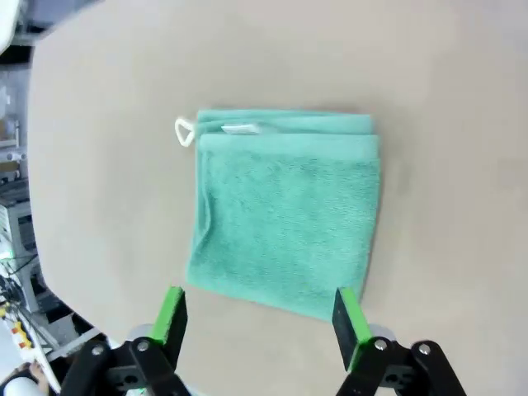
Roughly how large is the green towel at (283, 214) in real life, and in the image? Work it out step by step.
True span ≈ 18.5 cm
Endpoints: (278, 307), (289, 111)
Span in the image = √((289 − 278)² + (307 − 111)²) = 196 px
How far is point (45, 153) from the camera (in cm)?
47.6
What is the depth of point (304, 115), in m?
0.243
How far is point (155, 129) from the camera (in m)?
0.326
